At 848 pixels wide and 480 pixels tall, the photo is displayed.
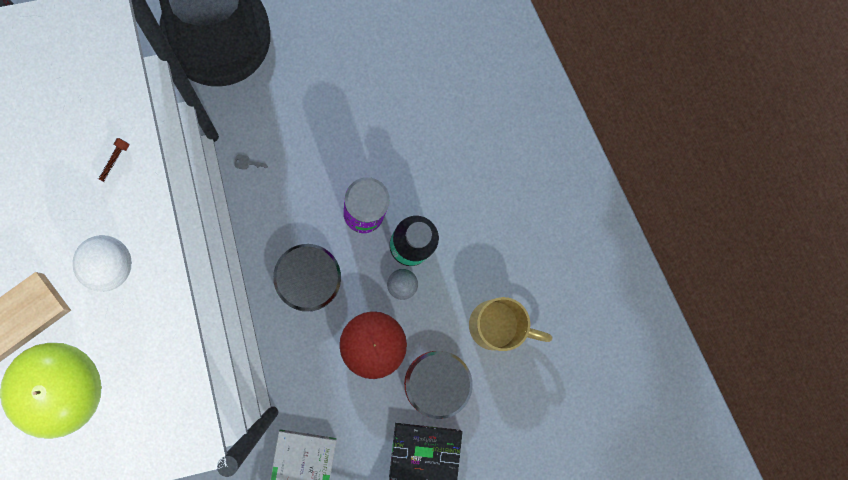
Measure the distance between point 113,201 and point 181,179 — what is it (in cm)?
18.8

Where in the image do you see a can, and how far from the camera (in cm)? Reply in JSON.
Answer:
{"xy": [365, 205], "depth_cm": 117.6}

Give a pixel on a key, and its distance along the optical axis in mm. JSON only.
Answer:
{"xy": [247, 162], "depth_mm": 1299}

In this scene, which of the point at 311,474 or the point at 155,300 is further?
the point at 311,474

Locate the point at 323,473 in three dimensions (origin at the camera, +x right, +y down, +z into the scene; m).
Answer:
(-0.124, 0.289, 1.242)

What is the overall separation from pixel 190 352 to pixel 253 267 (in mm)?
570

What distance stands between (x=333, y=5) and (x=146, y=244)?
687 millimetres

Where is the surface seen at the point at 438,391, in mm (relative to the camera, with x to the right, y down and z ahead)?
(18, 190, 1260)

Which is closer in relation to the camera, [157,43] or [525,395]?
[157,43]

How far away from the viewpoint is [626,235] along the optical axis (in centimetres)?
133.9

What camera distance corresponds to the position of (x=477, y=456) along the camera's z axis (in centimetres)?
129.1

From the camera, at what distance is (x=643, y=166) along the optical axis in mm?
2248

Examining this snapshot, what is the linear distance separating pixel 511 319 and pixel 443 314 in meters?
0.09

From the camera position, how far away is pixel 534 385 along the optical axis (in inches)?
51.47

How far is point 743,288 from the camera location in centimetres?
224.1

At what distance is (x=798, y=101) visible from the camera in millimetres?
2297

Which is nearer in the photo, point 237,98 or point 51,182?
point 51,182

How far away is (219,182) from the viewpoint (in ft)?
4.20

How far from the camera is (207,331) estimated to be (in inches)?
35.61
